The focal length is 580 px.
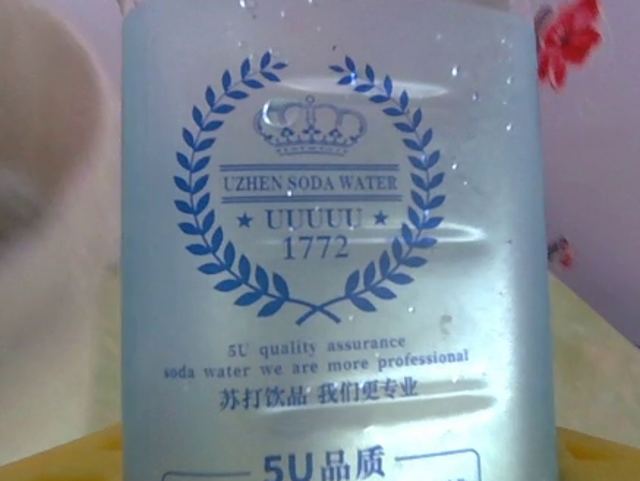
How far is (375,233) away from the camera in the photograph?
6.5cm

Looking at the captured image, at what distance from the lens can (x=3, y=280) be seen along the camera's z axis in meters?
0.165

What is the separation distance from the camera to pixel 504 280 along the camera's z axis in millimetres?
68

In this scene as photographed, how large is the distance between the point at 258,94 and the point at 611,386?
63.8 cm

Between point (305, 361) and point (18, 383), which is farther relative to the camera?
point (18, 383)

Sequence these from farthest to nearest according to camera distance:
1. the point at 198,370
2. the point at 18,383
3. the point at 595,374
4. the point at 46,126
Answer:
the point at 595,374 → the point at 46,126 → the point at 18,383 → the point at 198,370

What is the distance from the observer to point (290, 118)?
0.211ft

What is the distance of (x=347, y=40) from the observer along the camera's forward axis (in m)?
0.066

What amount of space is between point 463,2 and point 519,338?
0.042 meters

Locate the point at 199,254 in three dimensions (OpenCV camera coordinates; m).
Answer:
(-0.013, 0.001, 0.062)

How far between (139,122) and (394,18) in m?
0.032

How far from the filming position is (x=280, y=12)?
65 mm

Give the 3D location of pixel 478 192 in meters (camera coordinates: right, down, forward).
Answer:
(0.019, -0.006, 0.068)

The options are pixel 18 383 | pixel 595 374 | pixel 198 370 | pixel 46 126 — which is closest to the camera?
pixel 198 370

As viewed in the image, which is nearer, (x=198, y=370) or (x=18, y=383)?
(x=198, y=370)

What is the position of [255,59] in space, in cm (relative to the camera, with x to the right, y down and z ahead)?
(-0.7, -2.0, 6.4)

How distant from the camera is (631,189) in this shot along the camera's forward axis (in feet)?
2.156

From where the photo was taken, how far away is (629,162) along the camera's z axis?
0.649 metres

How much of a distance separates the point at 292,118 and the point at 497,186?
26 mm

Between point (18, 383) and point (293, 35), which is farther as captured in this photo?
point (18, 383)

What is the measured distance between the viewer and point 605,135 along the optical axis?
660 millimetres
